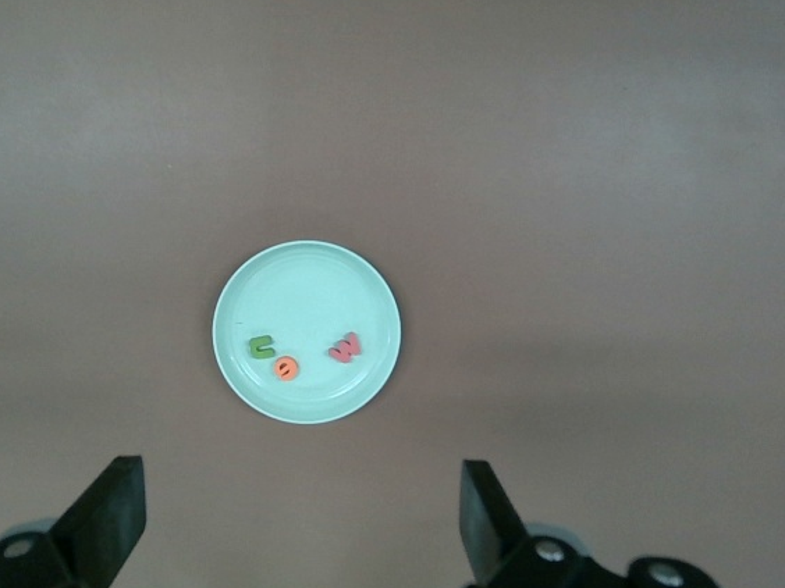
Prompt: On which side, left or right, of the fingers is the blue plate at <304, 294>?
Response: left

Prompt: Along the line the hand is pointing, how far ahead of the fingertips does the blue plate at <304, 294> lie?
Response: roughly 16.6 inches

